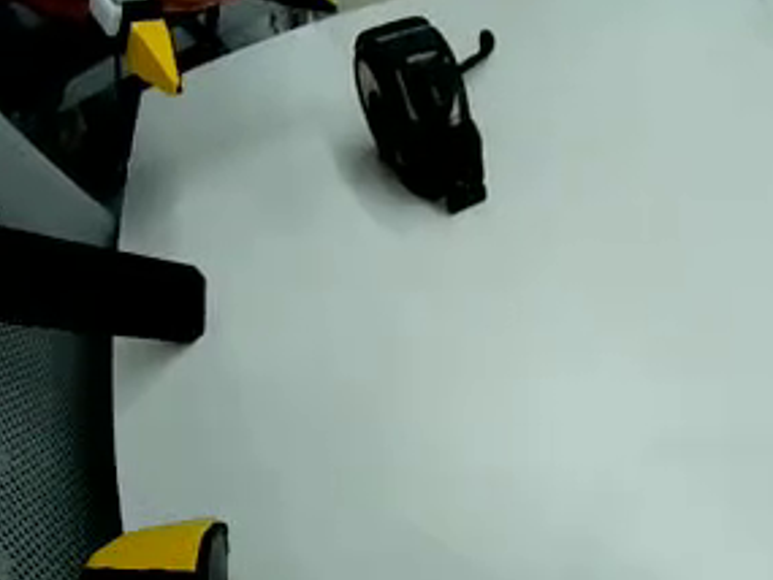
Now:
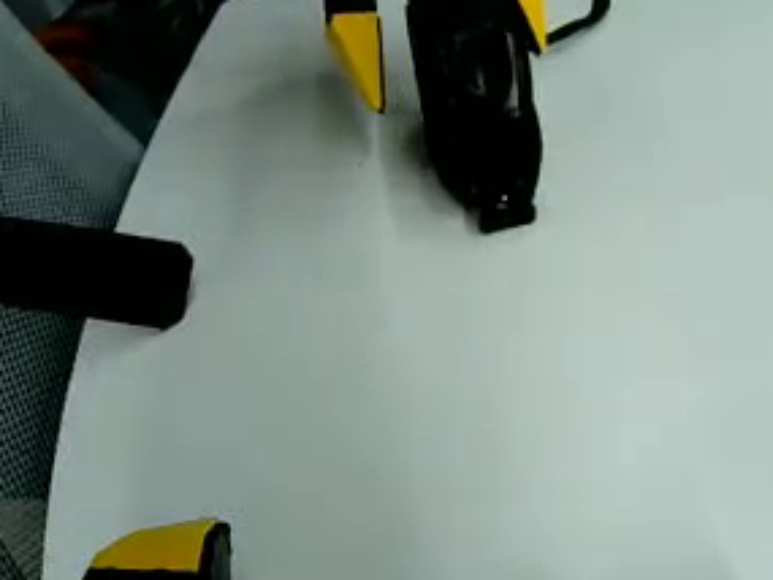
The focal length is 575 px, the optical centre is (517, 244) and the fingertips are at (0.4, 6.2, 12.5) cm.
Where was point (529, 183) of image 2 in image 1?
[478, 170]
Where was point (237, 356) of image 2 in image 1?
[253, 368]
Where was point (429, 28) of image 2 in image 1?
[387, 60]
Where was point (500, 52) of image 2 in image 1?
[445, 72]
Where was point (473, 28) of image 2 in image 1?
[422, 54]
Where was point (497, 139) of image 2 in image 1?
[448, 141]
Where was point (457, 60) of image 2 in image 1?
[413, 80]
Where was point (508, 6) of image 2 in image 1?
[438, 40]
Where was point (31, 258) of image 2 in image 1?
[57, 280]
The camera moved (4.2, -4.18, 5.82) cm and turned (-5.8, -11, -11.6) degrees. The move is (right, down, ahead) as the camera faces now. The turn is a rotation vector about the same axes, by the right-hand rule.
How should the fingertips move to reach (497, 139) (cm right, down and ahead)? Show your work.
Match in image 1: (448, 141)
Lens distortion: small
Without the rotation = (448, 141) rotated by (5.8, 11, 11.6) degrees = (586, 79)
Disparity in x = 586 - 497 = 89 px
Pixels from centre = 586 - 517 = 69 px
Depth = (focal length * move right - pixels from centre * move ahead) / disparity = (575 * 4.2 - 69 * 5.82) / 89 = (2415 - 401.58) / 89 = 2013.42 / 89 = 22.6 cm
Right of the camera = (x - centre x) * depth / focal length = (497 - 517) * 22.6 / 575 = -0.8 cm
Down from the camera = (y - centre y) * depth / focal length = (139 - 244) * 22.6 / 575 = -4.1 cm
Offset = (right, down, depth) - fingertips = (-0.8, -4.1, 22.6) - (0.4, 6.2, 12.5) = (-1.2, -10.3, 10.1) cm
Would closing now pinch that exact spot? no
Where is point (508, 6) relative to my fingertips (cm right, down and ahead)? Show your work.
Match in image 1: (438, 40)
Lens distortion: small
Without the rotation = (438, 40) rotated by (5.8, 11, 11.6) degrees = (598, -29)
Disparity in x = 598 - 508 = 90 px
Pixels from centre = 598 - 517 = 81 px
Depth = (focal length * move right - pixels from centre * move ahead) / disparity = (575 * 4.2 - 81 * 5.82) / 90 = (2415 - 471.42) / 90 = 1943.58 / 90 = 21.6 cm
Right of the camera ≈ -0.4 cm
Down from the camera ≈ -9.6 cm
Offset = (right, down, depth) - fingertips = (-0.4, -9.6, 21.6) - (0.4, 6.2, 12.5) = (-0.8, -15.8, 9.1) cm
Would closing now pinch that exact spot? no
